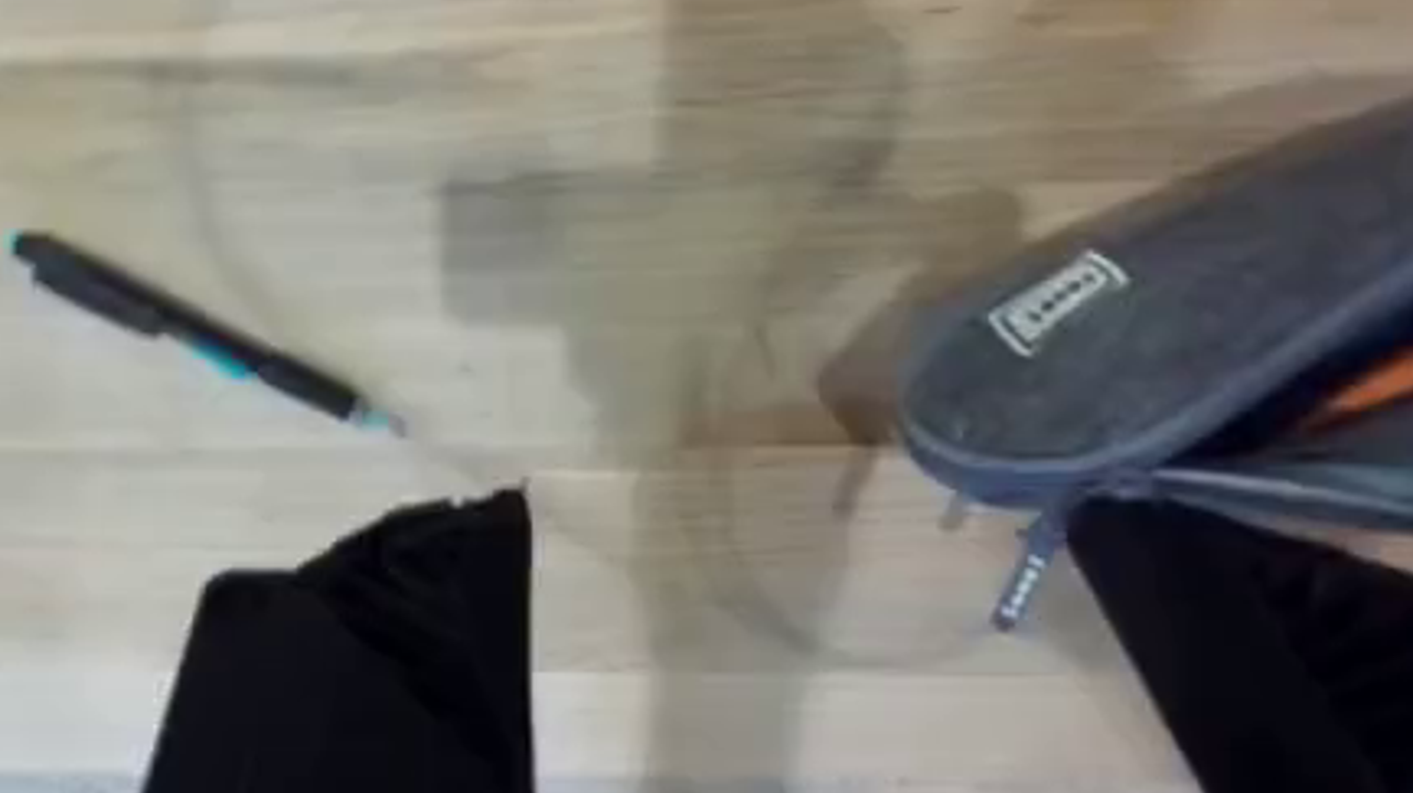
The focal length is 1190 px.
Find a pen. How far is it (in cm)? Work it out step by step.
Location: (76, 275)
Opposite edges: (15, 245), (383, 429)
Size in the image = √((383 − 15)² + (429 − 245)²) = 411 px
Real size ≈ 14.1 cm
Distance = focal length × real size ÷ size in the image = 1190 × 14.1 ÷ 411 = 40.8 cm
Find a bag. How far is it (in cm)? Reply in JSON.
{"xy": [1120, 373], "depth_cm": 33.6}
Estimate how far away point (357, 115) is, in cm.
39.9
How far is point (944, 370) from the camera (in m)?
0.379
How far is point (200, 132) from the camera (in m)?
0.403
